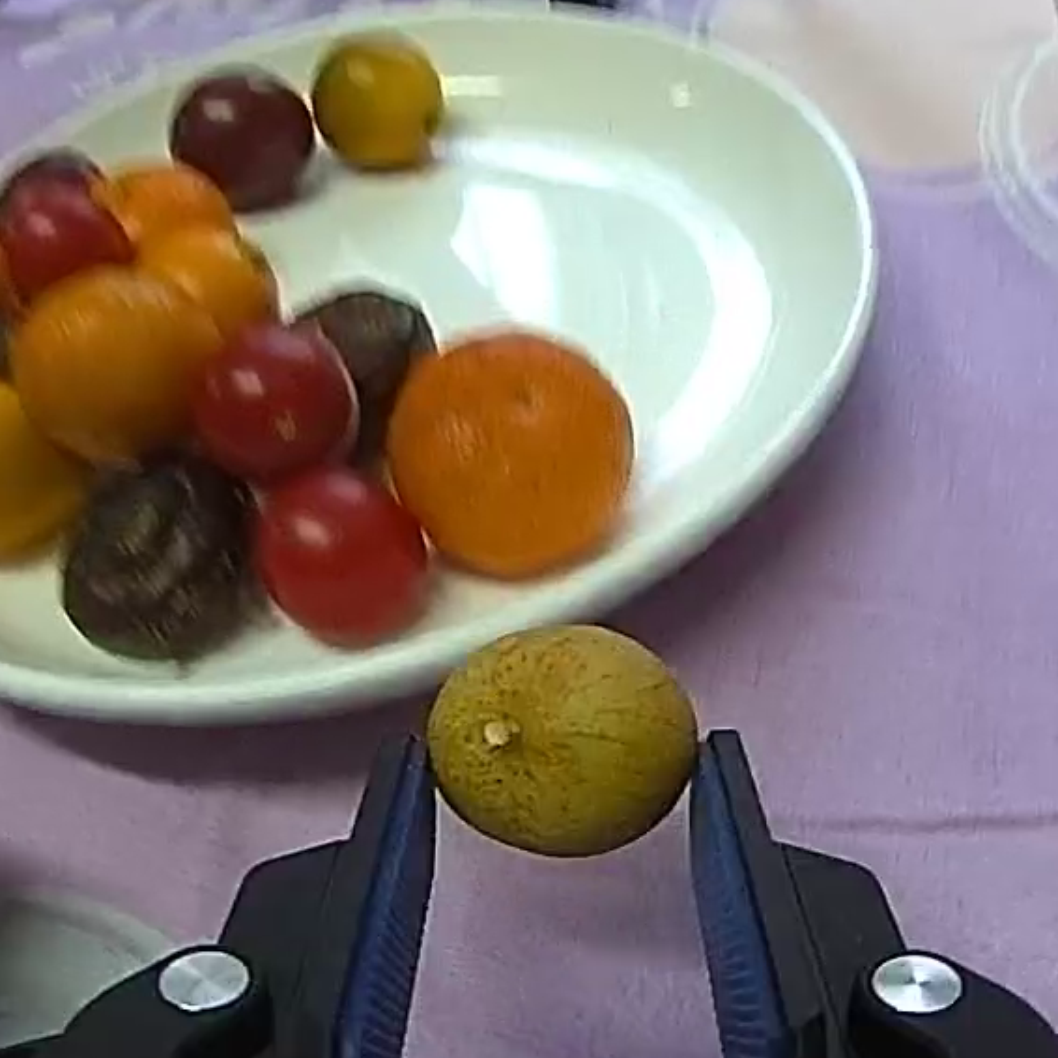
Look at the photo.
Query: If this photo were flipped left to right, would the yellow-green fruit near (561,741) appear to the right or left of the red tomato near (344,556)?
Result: Left
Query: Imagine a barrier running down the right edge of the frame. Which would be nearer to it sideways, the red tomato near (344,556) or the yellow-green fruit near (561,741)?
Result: The yellow-green fruit
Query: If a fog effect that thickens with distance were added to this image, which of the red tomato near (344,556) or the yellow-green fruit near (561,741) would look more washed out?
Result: The red tomato
